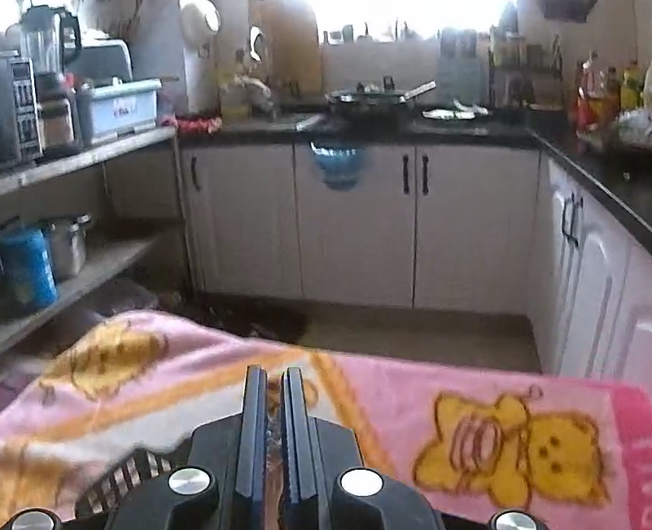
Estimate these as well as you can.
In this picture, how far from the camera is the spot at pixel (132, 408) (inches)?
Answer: Around 22in.
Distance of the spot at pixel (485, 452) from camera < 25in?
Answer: yep
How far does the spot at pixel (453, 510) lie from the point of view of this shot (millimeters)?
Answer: It's roughly 412mm from the lens.
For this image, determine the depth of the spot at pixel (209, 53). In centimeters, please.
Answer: The camera is 205cm from the spot at pixel (209, 53).
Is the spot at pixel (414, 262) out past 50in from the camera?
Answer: yep
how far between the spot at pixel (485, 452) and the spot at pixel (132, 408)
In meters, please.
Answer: 0.41m
